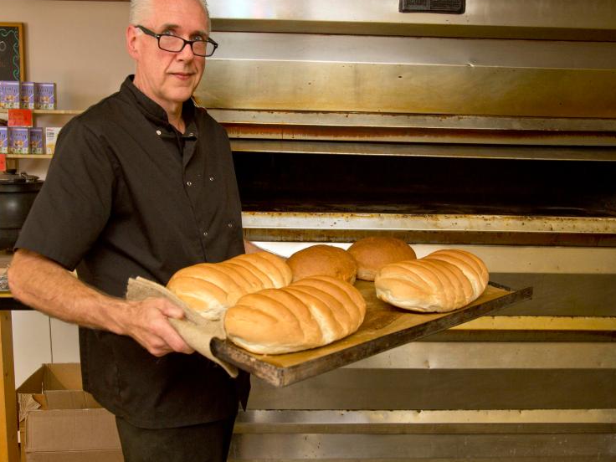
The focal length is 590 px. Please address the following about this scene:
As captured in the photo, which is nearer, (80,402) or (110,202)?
(110,202)

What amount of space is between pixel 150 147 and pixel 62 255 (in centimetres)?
36

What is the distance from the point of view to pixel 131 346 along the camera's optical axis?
1497 millimetres

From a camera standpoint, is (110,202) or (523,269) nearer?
(110,202)

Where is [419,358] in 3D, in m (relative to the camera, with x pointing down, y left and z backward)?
(0.46, -0.41, -2.16)

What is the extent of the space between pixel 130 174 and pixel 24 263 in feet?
1.06

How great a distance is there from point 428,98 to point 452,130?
5.6 inches

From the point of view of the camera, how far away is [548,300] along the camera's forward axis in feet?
7.17

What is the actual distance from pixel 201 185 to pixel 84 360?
0.59 metres

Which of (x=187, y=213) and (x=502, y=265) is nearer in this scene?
(x=187, y=213)

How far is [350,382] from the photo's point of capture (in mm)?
2149

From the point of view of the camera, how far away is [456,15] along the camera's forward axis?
2.03 metres

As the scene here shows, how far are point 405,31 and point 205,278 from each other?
4.16 feet

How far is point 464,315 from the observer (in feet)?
4.82

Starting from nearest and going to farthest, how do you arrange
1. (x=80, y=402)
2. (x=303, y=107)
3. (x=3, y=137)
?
1. (x=303, y=107)
2. (x=80, y=402)
3. (x=3, y=137)

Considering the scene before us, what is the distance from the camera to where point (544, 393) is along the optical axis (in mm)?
2220

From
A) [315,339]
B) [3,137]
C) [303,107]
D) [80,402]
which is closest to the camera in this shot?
[315,339]

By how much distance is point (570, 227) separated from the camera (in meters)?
2.12

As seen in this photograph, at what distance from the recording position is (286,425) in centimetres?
213

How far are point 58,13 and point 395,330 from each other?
3.46 metres

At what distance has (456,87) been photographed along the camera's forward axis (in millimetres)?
2108

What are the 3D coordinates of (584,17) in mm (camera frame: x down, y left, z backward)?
(-731, -945, -2073)

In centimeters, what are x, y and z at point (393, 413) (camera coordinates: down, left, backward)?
(67, -31, -218)
